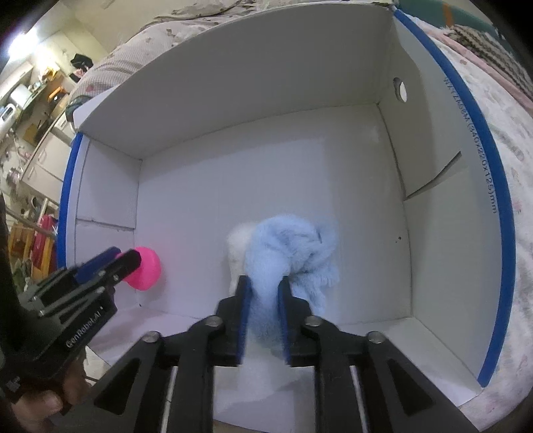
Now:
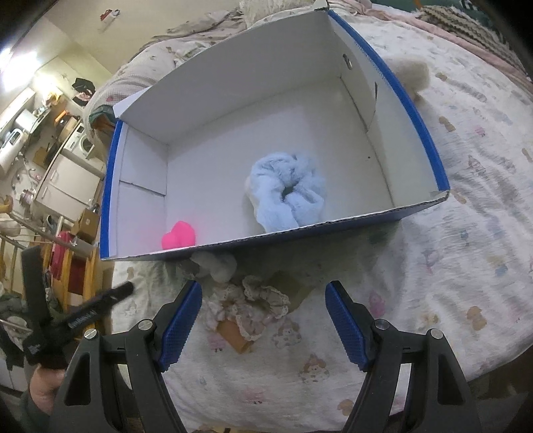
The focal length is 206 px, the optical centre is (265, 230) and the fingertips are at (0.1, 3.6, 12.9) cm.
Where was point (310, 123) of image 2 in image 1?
[331, 168]
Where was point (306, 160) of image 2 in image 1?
[333, 245]
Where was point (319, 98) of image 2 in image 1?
[347, 130]
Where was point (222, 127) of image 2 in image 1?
[209, 147]
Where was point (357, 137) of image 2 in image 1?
[391, 203]
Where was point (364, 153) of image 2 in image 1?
[396, 229]
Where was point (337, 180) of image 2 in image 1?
[355, 265]
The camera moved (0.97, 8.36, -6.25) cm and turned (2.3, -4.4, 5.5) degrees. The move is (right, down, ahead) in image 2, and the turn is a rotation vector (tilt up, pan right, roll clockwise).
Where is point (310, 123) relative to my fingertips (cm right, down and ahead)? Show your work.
Same point in image 1: (331, 168)
Lens distortion: too large to triangulate
Depth by eye ≈ 23.6 cm
Right of the camera ≈ 5.9 cm
Down from the camera ≈ -14.0 cm
From the fingertips = (right, down, depth) - fingertips = (5.9, -14.0, 23.6) - (0.1, 3.6, 12.9) = (5.8, -17.6, 10.7) cm
Would the fingertips close on that exact spot? no
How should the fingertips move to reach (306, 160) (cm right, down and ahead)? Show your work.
Same point in image 1: (333, 245)
Lens distortion: small
Without the rotation = (333, 245) rotated by (-2.3, 4.4, -5.5) degrees = (353, 246)
Parallax in y = 246 - 160 = 86 px
Pixels from centre = 246 - 230 = 16 px
Depth = (focal length * move down - pixels from centre * move ahead) / parallax = (206 * 8.36 - 16 * (-6.25)) / 86 = (1722.16 - (-100)) / 86 = 1822.16 / 86 = 21.2 cm
Right of the camera ≈ 4.6 cm
Down from the camera ≈ -7.7 cm
From the fingertips = (right, down, depth) - fingertips = (4.6, -7.7, 21.2) - (0.1, 3.6, 12.9) = (4.5, -11.3, 8.3) cm
Would the fingertips close on that exact spot? no
